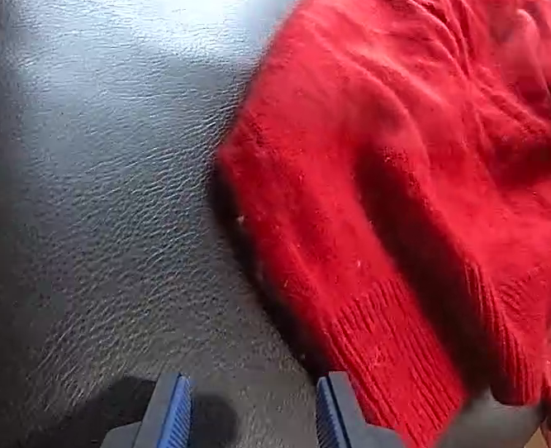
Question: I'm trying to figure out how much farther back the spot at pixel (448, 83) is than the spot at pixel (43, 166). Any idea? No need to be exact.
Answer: around 13 centimetres

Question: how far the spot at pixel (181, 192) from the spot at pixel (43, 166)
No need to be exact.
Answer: around 5 centimetres

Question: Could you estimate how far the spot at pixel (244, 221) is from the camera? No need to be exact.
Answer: around 18 centimetres

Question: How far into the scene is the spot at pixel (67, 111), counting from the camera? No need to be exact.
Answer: around 15 centimetres

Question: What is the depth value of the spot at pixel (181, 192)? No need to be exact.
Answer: around 17 centimetres

